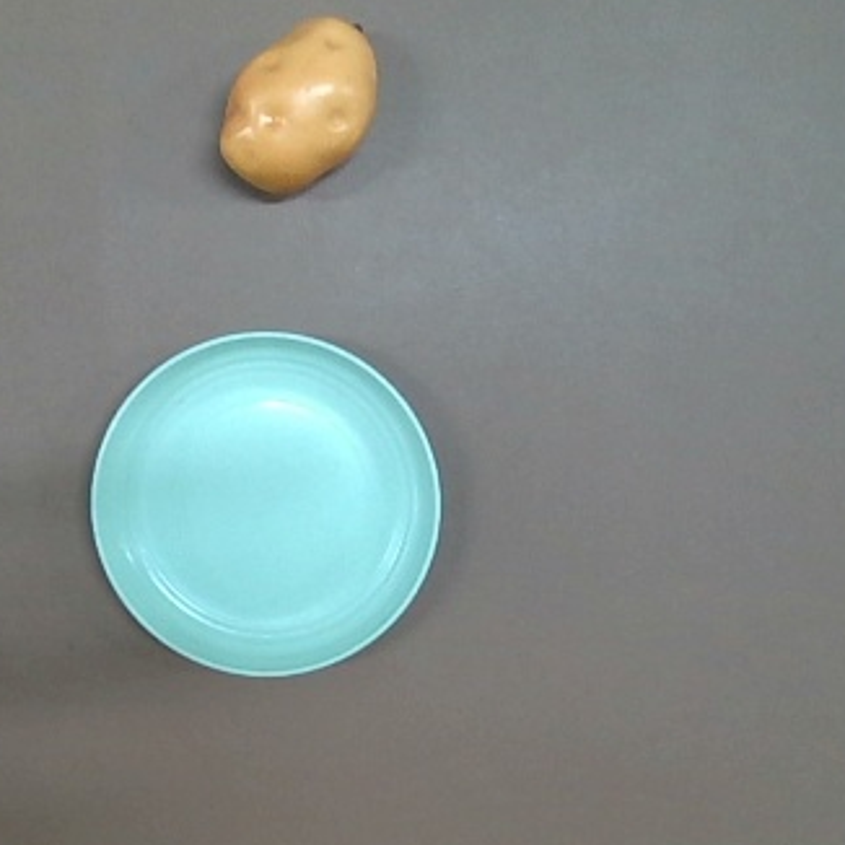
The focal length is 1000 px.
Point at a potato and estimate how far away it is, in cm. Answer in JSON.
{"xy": [299, 110], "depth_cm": 49.0}
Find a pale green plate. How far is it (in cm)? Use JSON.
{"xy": [265, 501], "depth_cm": 57.1}
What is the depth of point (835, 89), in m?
0.528
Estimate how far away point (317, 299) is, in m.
0.554
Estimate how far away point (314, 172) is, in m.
0.517
